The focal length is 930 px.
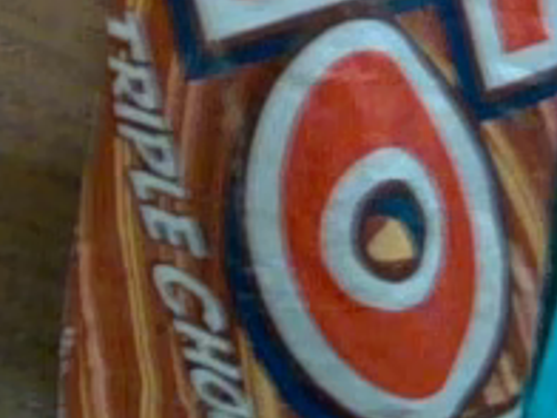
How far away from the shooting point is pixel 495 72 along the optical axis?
0.080 m

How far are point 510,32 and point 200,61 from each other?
2.4 centimetres

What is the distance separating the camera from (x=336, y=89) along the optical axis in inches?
3.05

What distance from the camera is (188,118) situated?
7.7 centimetres

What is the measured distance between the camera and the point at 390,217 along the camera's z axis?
0.257 feet

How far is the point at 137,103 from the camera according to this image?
7.8 cm

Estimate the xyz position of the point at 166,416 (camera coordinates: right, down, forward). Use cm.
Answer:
(-0.9, 1.8, 7.8)

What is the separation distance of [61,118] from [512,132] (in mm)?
44

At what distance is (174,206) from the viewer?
0.078 m

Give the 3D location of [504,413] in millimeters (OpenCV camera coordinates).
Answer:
(18, 17, 81)

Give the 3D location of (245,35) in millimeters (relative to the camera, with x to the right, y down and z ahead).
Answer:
(-3, -14, 77)

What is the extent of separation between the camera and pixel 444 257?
0.079 meters

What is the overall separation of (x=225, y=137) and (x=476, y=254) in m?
0.022

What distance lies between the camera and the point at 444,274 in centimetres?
7.9

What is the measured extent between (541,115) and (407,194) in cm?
1.2

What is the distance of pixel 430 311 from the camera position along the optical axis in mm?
79

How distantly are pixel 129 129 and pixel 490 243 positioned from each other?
3.0cm
